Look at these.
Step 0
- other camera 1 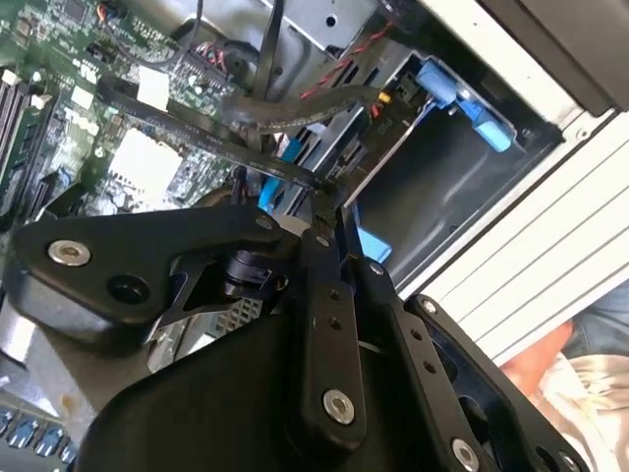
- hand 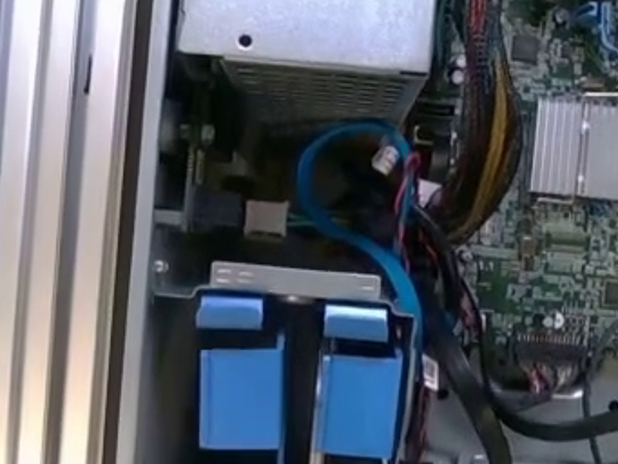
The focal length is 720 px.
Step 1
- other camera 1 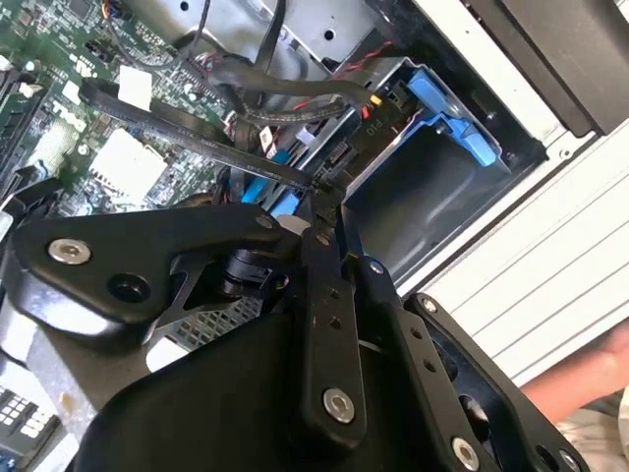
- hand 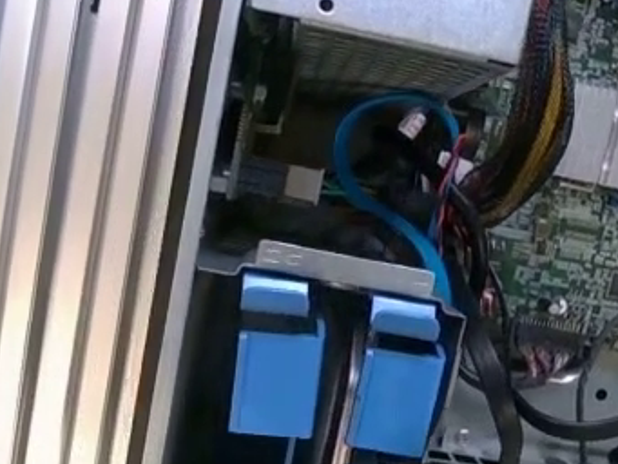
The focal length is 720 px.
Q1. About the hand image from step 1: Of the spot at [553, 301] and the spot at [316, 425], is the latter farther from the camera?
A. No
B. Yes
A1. A

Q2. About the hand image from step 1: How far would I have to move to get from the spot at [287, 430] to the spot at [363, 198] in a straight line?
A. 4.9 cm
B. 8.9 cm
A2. B

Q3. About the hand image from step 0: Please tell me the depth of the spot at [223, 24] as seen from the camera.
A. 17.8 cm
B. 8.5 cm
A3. A

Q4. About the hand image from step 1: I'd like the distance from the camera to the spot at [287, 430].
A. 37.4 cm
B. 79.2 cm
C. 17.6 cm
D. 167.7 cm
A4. C

